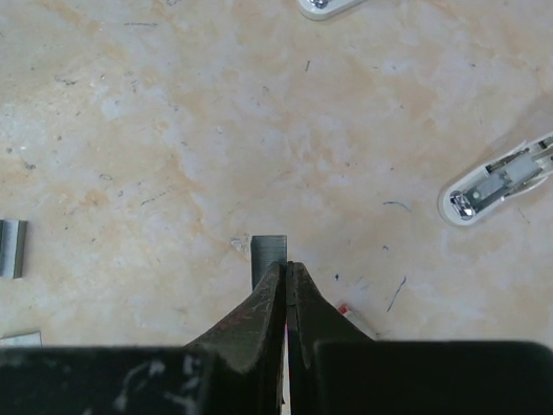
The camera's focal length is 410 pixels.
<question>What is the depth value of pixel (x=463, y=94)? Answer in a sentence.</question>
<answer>Measured from the camera, pixel (x=463, y=94) is 26.3 centimeters away.</answer>
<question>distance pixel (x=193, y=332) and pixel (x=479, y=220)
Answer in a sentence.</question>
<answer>A string stretched from pixel (x=193, y=332) to pixel (x=479, y=220) would measure 19.1 centimeters.</answer>
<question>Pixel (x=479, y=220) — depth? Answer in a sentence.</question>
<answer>The estimated depth of pixel (x=479, y=220) from the camera is 25.6 centimeters.</answer>
